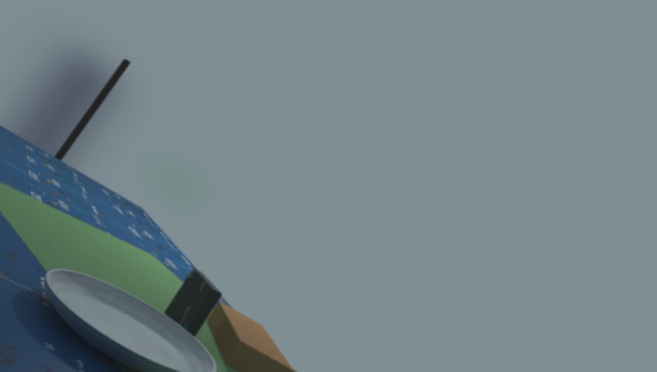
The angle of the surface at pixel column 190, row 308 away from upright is 0°.
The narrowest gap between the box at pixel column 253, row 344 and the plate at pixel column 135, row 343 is 0.066 metres.
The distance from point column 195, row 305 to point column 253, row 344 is 0.073 metres.
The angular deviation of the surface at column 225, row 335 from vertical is 0°.
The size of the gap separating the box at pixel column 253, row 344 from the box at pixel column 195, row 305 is 0.039 metres.
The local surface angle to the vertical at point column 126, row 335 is 90°.
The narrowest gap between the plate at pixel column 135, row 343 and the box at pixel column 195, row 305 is 0.037 metres.
